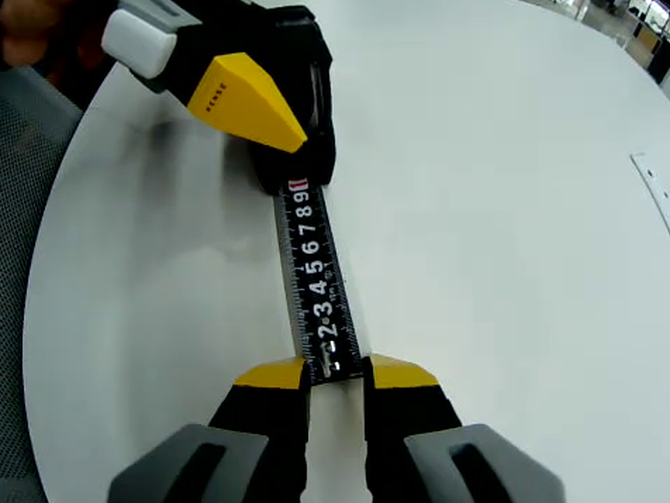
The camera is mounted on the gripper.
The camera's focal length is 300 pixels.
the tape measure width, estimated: 2.4 centimeters.
